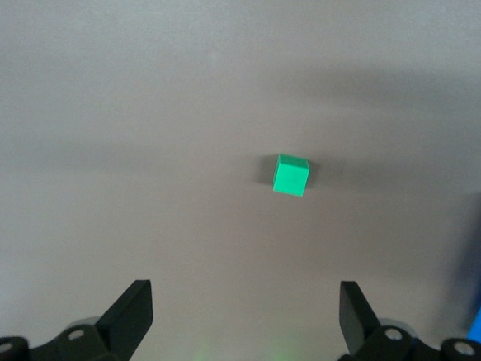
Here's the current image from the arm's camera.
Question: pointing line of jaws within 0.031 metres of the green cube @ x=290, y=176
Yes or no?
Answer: no

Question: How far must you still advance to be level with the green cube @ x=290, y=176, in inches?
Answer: 7.1

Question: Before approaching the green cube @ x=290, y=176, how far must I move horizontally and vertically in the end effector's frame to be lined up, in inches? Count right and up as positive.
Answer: [1.4, 2.0]

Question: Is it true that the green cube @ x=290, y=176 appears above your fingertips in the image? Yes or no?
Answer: yes

